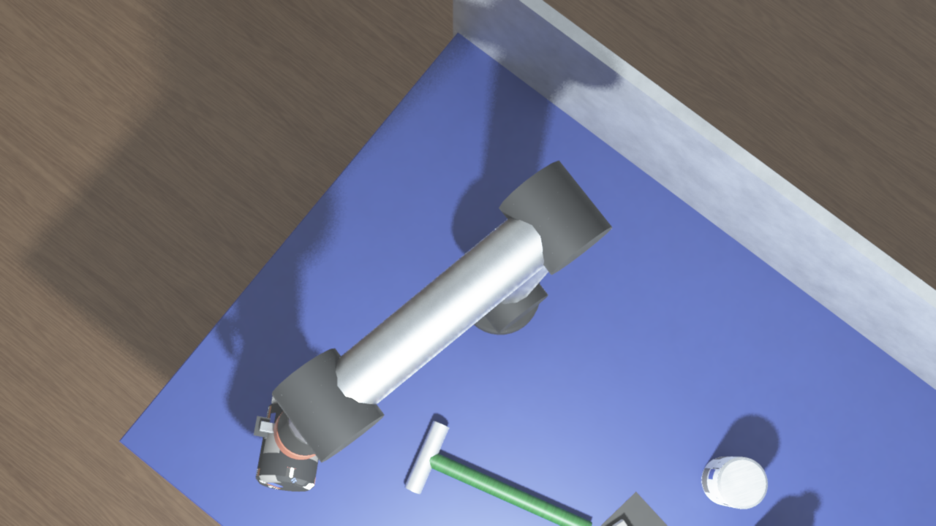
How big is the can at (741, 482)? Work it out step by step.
Real size: about 10.2 cm
Endpoints: (702, 476), (767, 487)
Apparent size = sqrt((767 - 702)^2 + (487 - 476)^2) = 66 px
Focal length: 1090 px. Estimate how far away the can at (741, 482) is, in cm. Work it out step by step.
Distance from the camera = focal length * real size / apparent size = 1090 * 10.2 / 66 = 168.5 cm
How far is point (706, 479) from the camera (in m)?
1.647
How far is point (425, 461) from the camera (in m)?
1.659
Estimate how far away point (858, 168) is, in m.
2.512
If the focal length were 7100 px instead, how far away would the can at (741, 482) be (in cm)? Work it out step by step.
Distance from the camera = focal length * real size / apparent size = 7100 * 10.2 / 66 = 1097.3 cm
